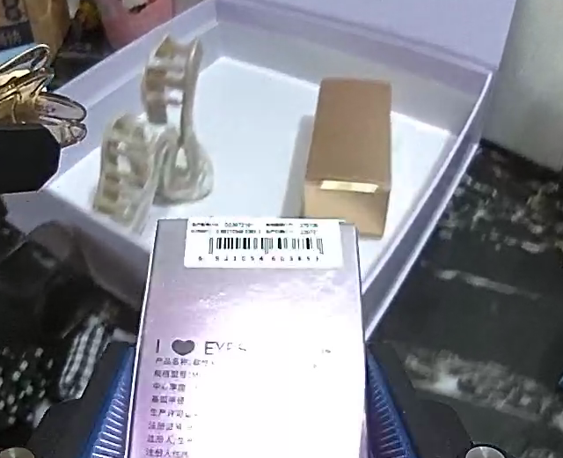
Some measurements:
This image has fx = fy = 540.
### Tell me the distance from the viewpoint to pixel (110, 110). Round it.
Close to 35 cm.

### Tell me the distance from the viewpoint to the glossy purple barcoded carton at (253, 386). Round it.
Close to 11 cm.

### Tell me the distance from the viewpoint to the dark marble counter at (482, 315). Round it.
Close to 27 cm.

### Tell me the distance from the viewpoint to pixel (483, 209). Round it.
Close to 32 cm.

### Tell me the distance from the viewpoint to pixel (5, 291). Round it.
Close to 28 cm.

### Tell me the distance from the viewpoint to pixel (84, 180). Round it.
Close to 33 cm.

